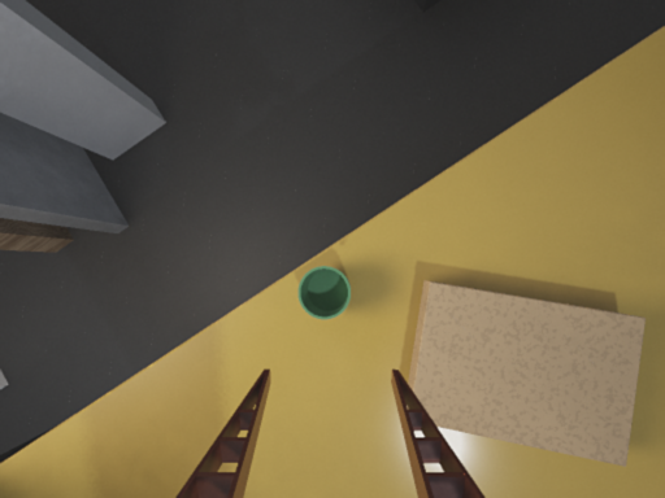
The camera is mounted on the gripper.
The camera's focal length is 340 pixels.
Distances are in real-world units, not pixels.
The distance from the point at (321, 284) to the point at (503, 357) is 149 mm.
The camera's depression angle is 84°.
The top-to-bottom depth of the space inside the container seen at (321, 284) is 27 mm.
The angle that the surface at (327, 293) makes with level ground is 0°.
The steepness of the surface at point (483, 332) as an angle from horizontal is 0°.
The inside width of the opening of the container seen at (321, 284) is 37 mm.
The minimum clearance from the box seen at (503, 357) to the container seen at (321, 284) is 58 mm.
